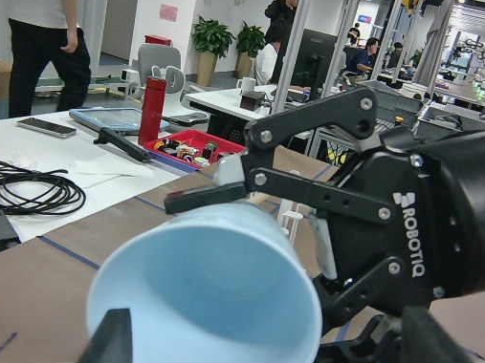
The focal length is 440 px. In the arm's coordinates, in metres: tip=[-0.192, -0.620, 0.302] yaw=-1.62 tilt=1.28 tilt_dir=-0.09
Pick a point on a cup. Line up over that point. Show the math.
Cup: pixel (213, 285)
Where the gripper would land: (271, 316)
Gap right in the picture ~ -0.020 m
Gap up in the picture ~ 0.045 m
Picture right, in the arm's axes = (cos(yaw), sin(yaw)) = (cos(-1.62), sin(-1.62)) = (-0.049, -0.999)
Picture up, in the arm's axes = (-sin(yaw), cos(yaw)) = (0.999, -0.049)
Move = gap right * picture right + gap up * picture up = -0.020 * (-0.049, -0.999) + 0.045 * (0.999, -0.049) = (0.046, 0.018) m
Goal = tip + move = (-0.192, -0.620) + (0.046, 0.018) = (-0.146, -0.602) m
Distance to move = sqrt(0.046**2 + 0.018**2) = 0.049 m
Lined up already (within 0.02 m)? 0.049 >= 0.02, so no
